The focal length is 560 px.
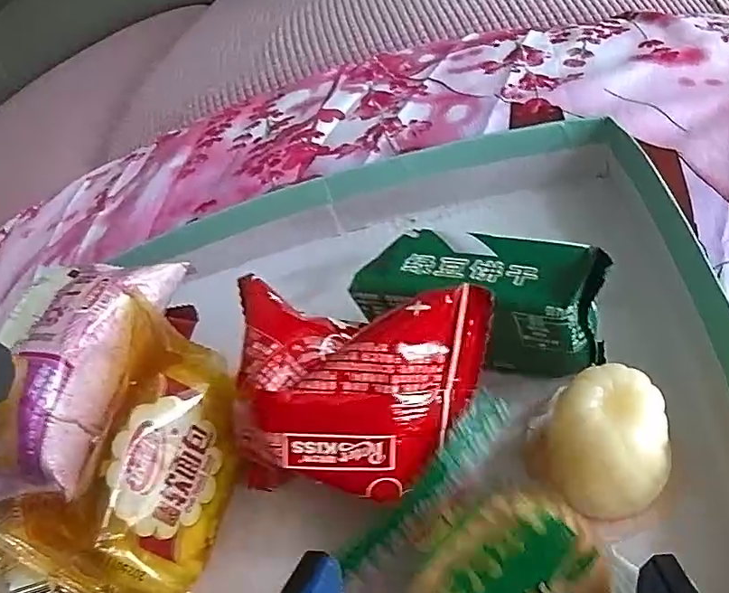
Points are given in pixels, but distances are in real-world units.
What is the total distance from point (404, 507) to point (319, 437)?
28 millimetres

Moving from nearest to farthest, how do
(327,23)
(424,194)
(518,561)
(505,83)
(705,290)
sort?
(518,561), (705,290), (424,194), (505,83), (327,23)

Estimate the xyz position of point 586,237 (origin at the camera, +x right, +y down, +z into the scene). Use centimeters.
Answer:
(8.3, -2.5, 19.9)

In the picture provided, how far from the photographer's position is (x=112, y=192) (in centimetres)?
37.2

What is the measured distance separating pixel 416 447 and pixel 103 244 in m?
0.27

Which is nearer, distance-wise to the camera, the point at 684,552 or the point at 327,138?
the point at 684,552

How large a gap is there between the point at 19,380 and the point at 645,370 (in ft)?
0.69

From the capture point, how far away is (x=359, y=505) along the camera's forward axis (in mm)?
163

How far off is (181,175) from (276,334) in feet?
0.74

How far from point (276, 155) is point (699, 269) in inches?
9.01

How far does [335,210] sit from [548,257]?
0.12 m

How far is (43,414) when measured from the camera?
0.513 feet

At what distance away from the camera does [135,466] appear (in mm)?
148

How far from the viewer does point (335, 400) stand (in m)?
0.14

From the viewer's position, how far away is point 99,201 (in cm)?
37.4

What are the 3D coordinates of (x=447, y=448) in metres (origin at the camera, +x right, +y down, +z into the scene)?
(0.020, 0.038, 0.133)

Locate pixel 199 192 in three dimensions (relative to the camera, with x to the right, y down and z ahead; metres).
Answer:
(-0.098, -0.064, 0.315)

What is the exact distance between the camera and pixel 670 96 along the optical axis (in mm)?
250

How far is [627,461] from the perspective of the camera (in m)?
0.11

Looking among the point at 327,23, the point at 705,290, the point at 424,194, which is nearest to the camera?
the point at 705,290

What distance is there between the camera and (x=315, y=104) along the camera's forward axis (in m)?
0.34

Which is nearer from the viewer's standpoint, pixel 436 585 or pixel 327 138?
pixel 436 585

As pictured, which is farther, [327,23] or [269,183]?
[327,23]
